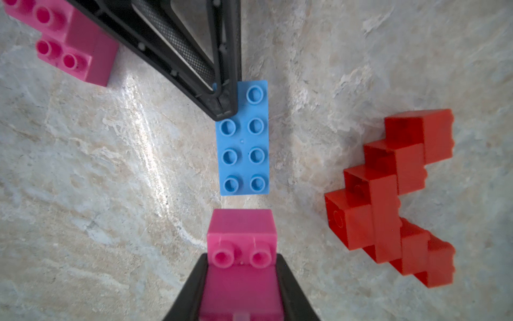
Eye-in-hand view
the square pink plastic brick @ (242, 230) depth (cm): 8.2
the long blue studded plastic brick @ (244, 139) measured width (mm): 31
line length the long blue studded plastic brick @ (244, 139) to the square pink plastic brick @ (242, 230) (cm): 4.9
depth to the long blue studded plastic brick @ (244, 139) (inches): 4.2
